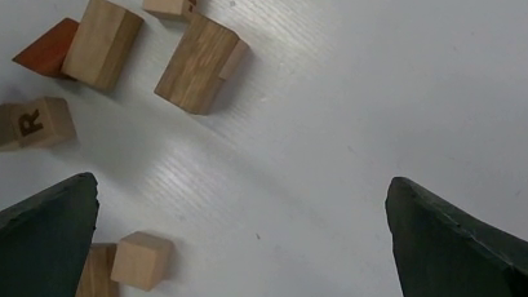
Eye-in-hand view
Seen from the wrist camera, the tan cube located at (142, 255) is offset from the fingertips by 2.9 inches to the left.
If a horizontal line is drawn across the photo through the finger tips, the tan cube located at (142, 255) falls below it.
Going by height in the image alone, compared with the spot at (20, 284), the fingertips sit higher.
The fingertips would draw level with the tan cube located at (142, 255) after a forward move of 2.8 inches.
